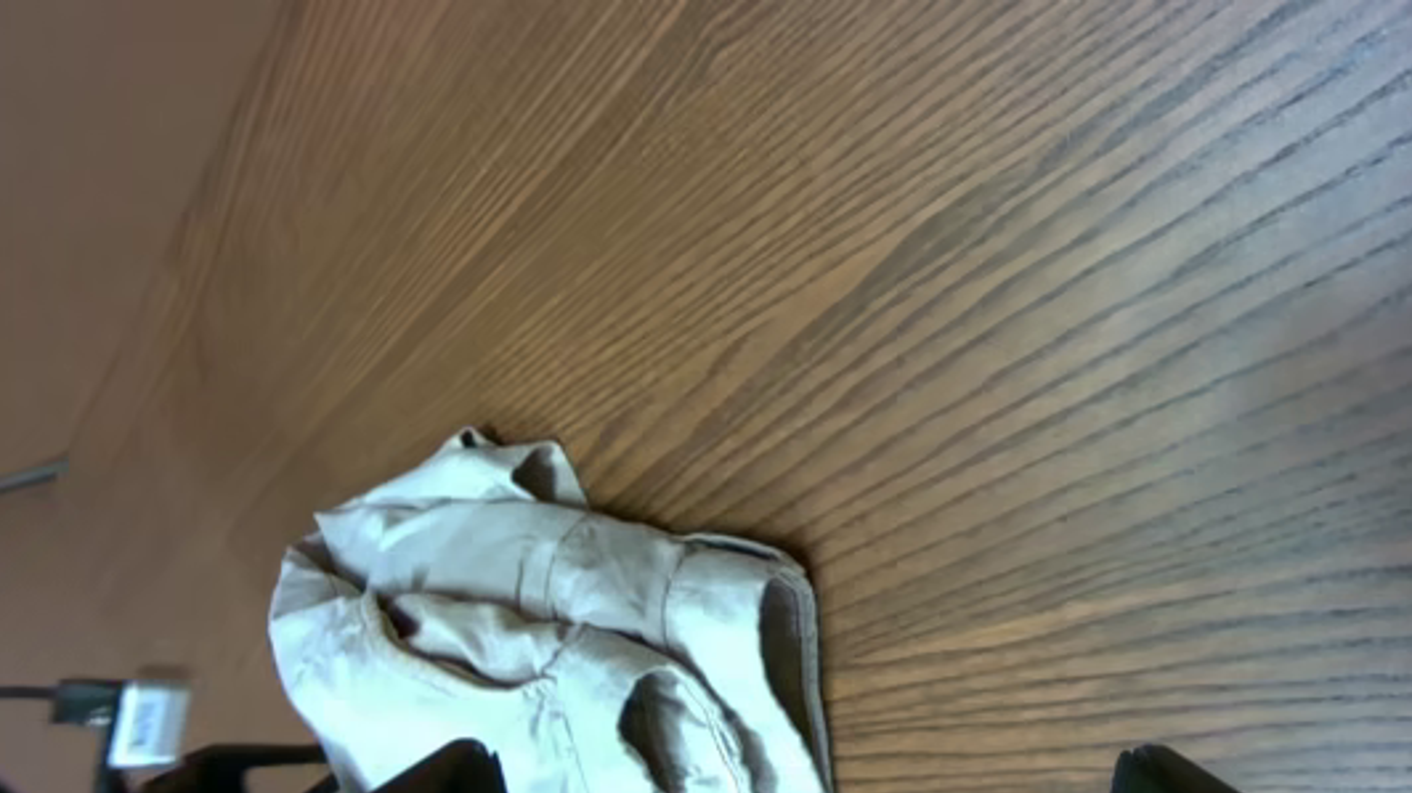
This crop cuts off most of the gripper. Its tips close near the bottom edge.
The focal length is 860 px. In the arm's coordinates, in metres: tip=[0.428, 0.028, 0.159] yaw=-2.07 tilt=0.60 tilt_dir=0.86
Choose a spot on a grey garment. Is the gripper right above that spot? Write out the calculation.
Grey garment: at (502, 619)
Spot straight below the gripper: (1159, 447)
Offset right in the picture ≈ -0.217 m
Offset up in the picture ≈ -0.092 m
Picture right, in the arm's axes = (cos(yaw), sin(yaw)) = (cos(-2.07), sin(-2.07)) = (-0.479, -0.878)
Picture up, in the arm's axes = (-sin(yaw), cos(yaw)) = (0.878, -0.479)
Move = offset right * picture right + offset up * picture up = -0.217 * (-0.479, -0.878) + (-0.092) * (0.878, -0.479) = (0.023, 0.235) m
New position = tip + move = (0.428, 0.028) + (0.023, 0.235) = (0.451, 0.263) m
Distance to move = sqrt(0.023^2 + 0.235^2) = 0.236 m
Lined up (within 0.02 m)? 0.236 >= 0.02, so no
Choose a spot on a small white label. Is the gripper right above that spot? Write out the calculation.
Small white label: at (155, 701)
Spot straight below the gripper: (1159, 447)
Offset right in the picture ≈ -0.397 m
Offset up in the picture ≈ -0.162 m
Picture right, in the arm's axes = (cos(yaw), sin(yaw)) = (cos(-2.07), sin(-2.07)) = (-0.479, -0.878)
Picture up, in the arm's axes = (-sin(yaw), cos(yaw)) = (0.878, -0.479)
Move = offset right * picture right + offset up * picture up = -0.397 * (-0.479, -0.878) + (-0.162) * (0.878, -0.479) = (0.048, 0.426) m
New position = tip + move = (0.428, 0.028) + (0.048, 0.426) = (0.476, 0.454) m
Distance to move = sqrt(0.048^2 + 0.426^2) = 0.429 m
Lined up (within 0.02 m)? 0.429 >= 0.02, so no
